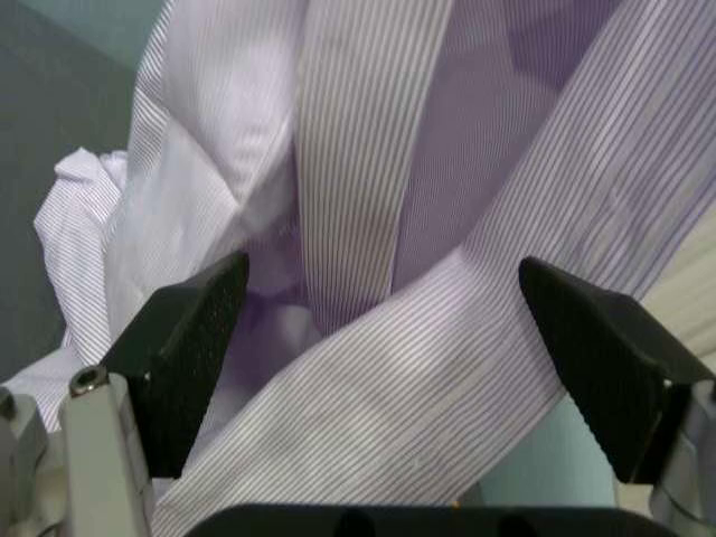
Question: Farther one, the point at <81, 90> or the point at <116, 64>?
Answer: point at <116, 64>

Question: How far is the point at <45, 298> from the point at <52, 84>, in centimetres?
Answer: 23.4

Question: The point at <132, 65> to the point at <678, 291>, how far, in centimetres?
Answer: 108.9

Question: which is deeper the point at <678, 291> or the point at <65, 48>
Answer: point at <678, 291>

Question: distance camera the point at <52, 84>
[centimetres]
Answer: 40.6

